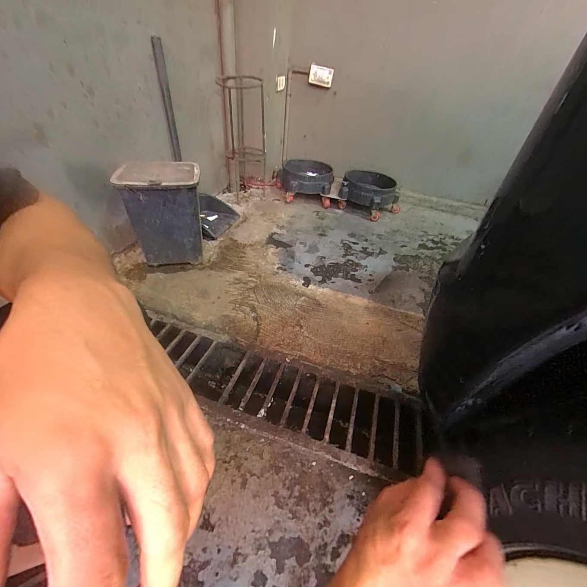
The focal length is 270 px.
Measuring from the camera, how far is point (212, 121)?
1.234 metres

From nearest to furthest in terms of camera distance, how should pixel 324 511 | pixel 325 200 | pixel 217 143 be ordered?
pixel 324 511 → pixel 217 143 → pixel 325 200

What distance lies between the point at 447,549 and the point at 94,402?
283mm

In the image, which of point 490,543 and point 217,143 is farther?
point 217,143

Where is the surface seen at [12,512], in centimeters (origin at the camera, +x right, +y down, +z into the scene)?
(-11.1, 8.7, 10.6)

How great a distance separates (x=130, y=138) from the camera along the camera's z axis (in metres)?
0.958

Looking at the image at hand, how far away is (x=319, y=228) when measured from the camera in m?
1.303

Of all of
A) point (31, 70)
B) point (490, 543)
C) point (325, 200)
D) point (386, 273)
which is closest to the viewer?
point (490, 543)

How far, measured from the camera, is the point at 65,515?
92 millimetres

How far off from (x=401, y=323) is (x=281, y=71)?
144.7 centimetres

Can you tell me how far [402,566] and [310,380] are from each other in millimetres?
494

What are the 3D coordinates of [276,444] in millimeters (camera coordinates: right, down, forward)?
(-36, 319, 562)

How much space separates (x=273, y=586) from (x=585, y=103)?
71.5 centimetres

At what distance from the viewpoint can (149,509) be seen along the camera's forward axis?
0.373ft

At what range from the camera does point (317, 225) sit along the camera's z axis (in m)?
1.333

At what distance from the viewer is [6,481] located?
106 millimetres

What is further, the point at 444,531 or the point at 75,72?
the point at 75,72

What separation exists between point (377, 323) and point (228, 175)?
1197 mm

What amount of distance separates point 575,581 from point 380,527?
134 mm

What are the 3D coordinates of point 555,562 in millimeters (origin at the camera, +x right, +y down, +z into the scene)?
(195, 200, 198)

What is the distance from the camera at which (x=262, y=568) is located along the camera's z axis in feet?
1.390

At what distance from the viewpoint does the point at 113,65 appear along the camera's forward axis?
78.6 cm

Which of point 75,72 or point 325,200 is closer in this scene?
point 75,72
